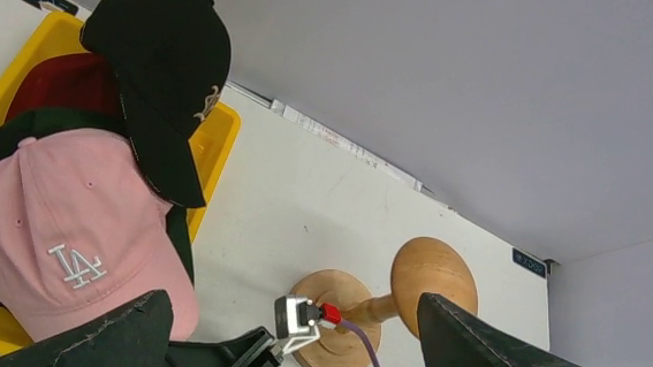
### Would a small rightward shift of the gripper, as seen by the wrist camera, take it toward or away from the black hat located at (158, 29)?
Away from

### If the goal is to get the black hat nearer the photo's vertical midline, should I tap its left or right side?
Left

